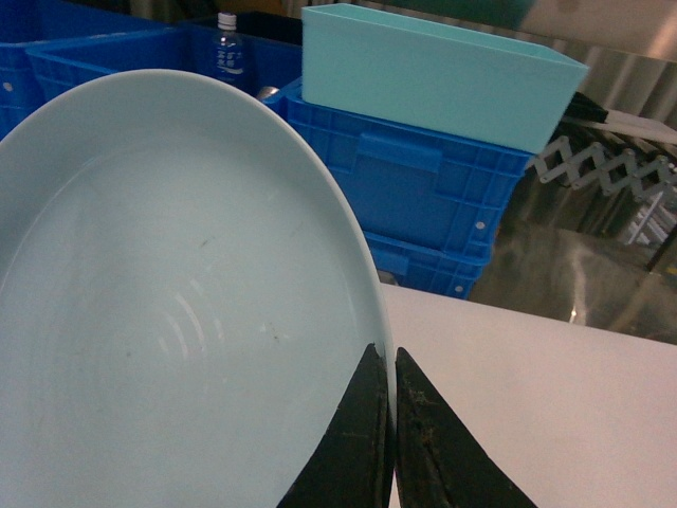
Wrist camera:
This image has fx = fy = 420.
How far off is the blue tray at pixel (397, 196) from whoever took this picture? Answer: Around 57.4 centimetres
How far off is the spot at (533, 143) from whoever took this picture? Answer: Around 49.8 centimetres
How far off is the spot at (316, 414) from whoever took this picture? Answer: Around 10.8 centimetres
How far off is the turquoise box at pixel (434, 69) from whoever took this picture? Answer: Around 47.3 centimetres
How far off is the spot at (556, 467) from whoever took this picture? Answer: Around 41.2 centimetres
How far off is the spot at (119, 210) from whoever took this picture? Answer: Around 14.0 centimetres
